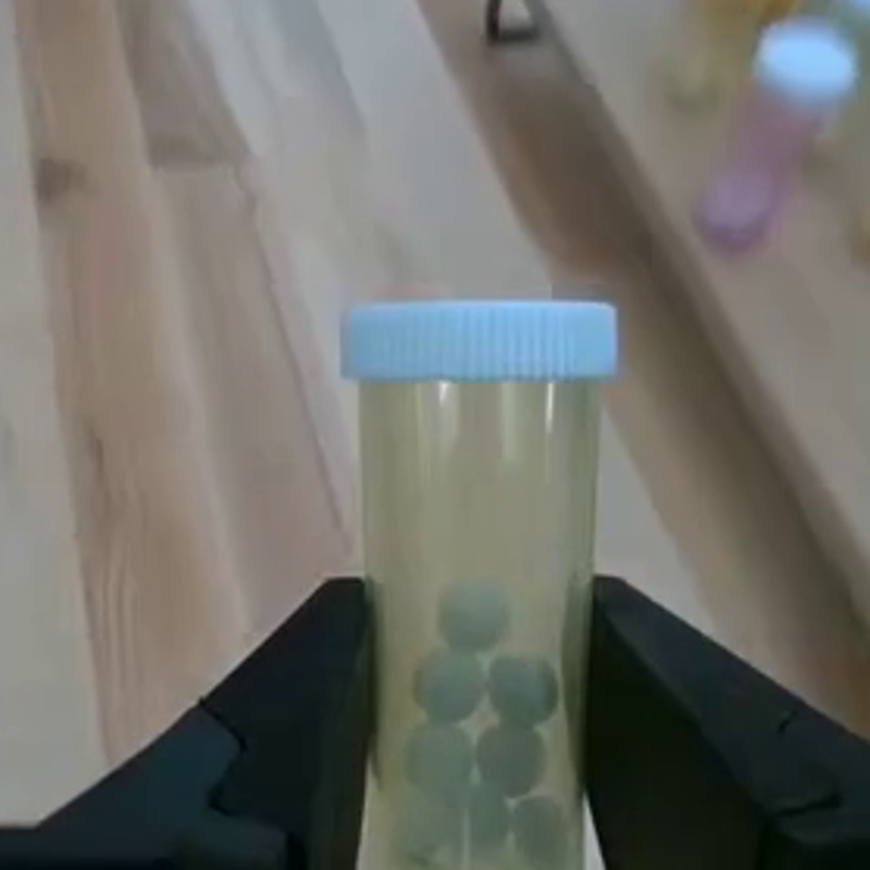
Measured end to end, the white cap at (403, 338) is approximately 0.027 metres.
